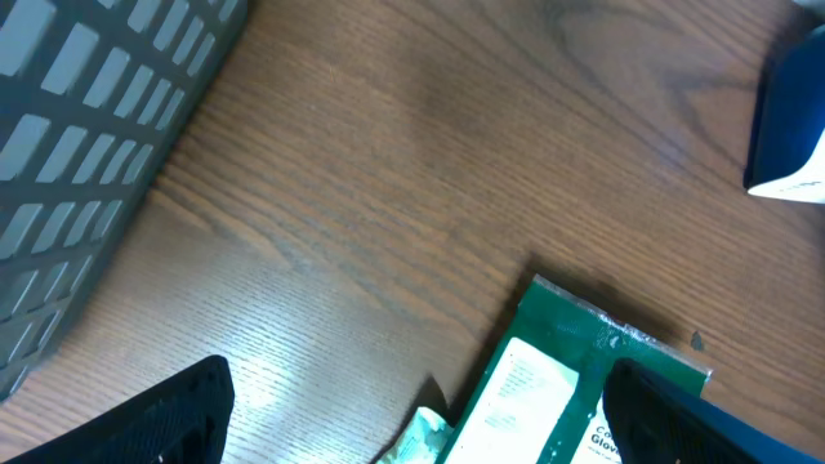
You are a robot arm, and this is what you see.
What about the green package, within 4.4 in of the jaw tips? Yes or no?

No.

